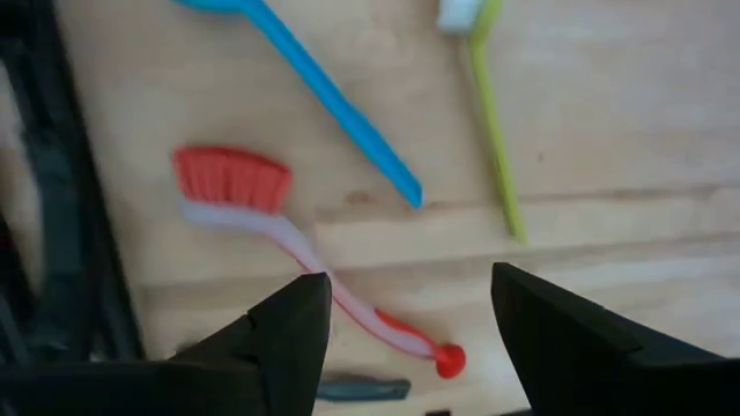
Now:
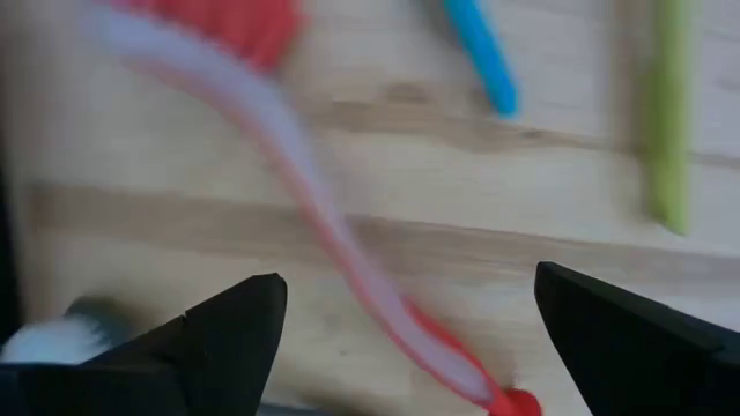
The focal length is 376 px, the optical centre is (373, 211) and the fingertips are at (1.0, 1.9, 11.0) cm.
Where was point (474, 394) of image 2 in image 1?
[424, 353]
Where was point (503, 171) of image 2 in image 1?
[421, 227]
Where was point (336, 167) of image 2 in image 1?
[323, 246]
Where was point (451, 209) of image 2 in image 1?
[395, 254]
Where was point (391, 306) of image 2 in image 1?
[367, 316]
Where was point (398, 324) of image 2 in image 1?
[373, 325]
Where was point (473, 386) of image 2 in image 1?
[422, 349]
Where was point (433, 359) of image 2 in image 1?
[396, 340]
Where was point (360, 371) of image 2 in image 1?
[357, 353]
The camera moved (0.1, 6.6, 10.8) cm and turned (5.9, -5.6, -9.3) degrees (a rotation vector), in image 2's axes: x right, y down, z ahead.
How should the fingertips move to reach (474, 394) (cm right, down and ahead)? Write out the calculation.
Match in image 1: (424, 353)
Lens distortion: small
Corrected for the turn = (424, 353) rotated by (-5.9, 5.6, 9.3) degrees = (437, 412)
Disparity in x = 437 − 474 = -37 px
Pixels from centre = 437 − 373 = 64 px
Depth = (focal length × move right − pixels from centre × move ahead) ÷ disparity = (376 × 0.1 − 64 × 10.8) ÷ (-37) = (37.6 − 691.2) ÷ (-37) = -653.6 ÷ (-37) = 17.7 cm
Right of the camera ≈ 4.8 cm
Down from the camera ≈ 8.7 cm
From the fingertips = (right, down, depth) − fingertips = (4.8, 8.7, 17.7) − (1.0, 1.9, 11.0) = (3.8, 6.8, 6.7) cm
Would closing now pinch that exact spot? no
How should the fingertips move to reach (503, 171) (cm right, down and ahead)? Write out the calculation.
Match in image 1: (421, 227)
Lens distortion: small
Corrected for the turn = (421, 227) rotated by (-5.9, 5.6, 9.3) degrees = (453, 277)
Disparity in y = 277 − 171 = 106 px
Pixels from centre = 277 − 211 = 66 px
Depth = (focal length × move down − pixels from centre × move ahead) ÷ disparity = (376 × 6.6 − 66 × 10.8) ÷ 106 = (2481.6 − 712.8) ÷ 106 = 1768.8 ÷ 106 = 16.7 cm
Right of the camera = (x − centre x) × depth ÷ focal length = (503 − 373) × 16.7 ÷ 376 = 5.8 cm
Down from the camera = (y − centre y) × depth ÷ focal length = (171 − 211) × 16.7 ÷ 376 = -1.8 cm
From the fingertips = (right, down, depth) − fingertips = (5.8, -1.8, 16.7) − (1.0, 1.9, 11.0) = (4.8, -3.7, 5.7) cm
Would closing now pinch that exact spot? no
